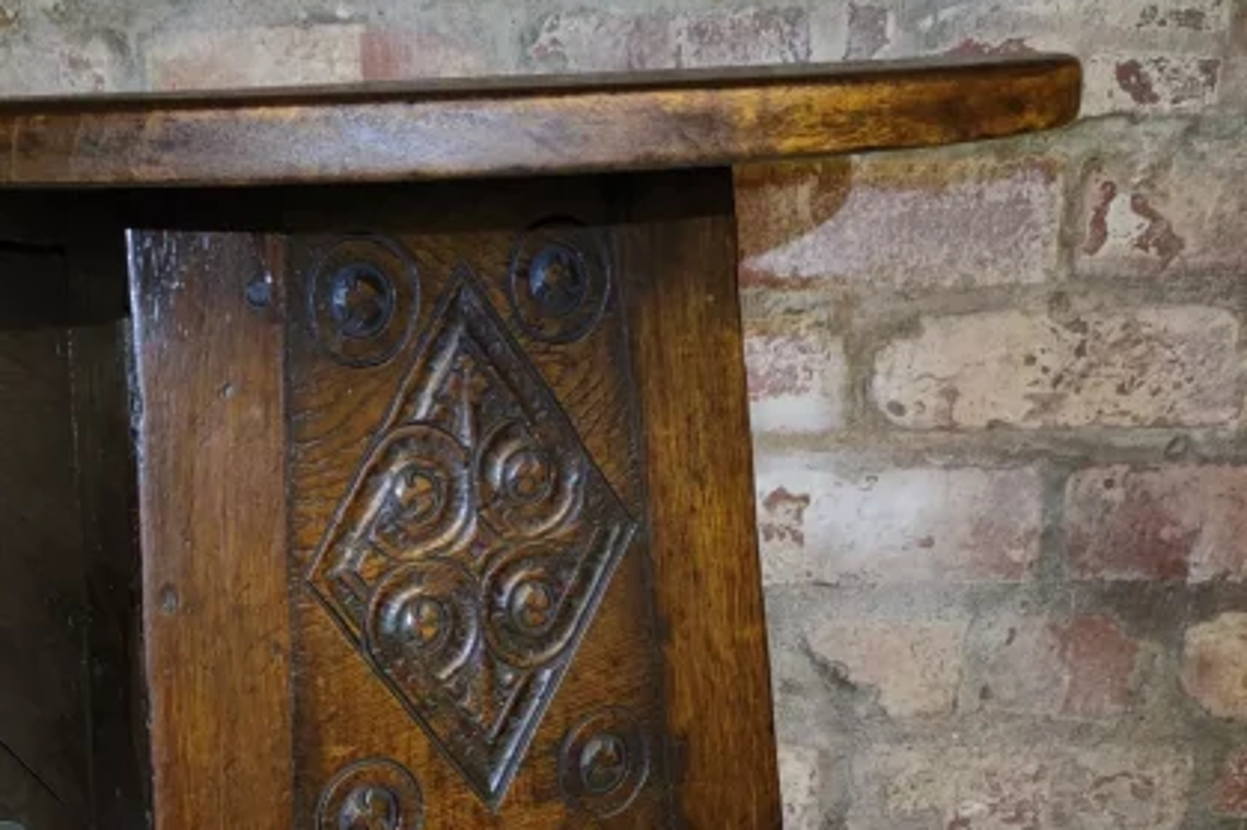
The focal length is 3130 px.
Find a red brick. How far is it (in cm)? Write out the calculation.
Position in the image: (1063, 370)
Edges: (876, 376), (1239, 361)
Apparent size = √((1239 − 876)² + (376 − 361)²) = 363 px
Actual size ≈ 19.1 cm
Depth = focal length × actual size ÷ apparent size = 3130 × 19.1 ÷ 363 = 164.7 cm
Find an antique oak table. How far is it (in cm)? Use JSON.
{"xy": [316, 688], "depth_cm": 107.2}
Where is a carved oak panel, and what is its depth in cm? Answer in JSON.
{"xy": [468, 557], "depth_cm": 108.9}
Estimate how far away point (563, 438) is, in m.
1.096
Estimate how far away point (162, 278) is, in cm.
100.1
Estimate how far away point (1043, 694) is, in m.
1.726
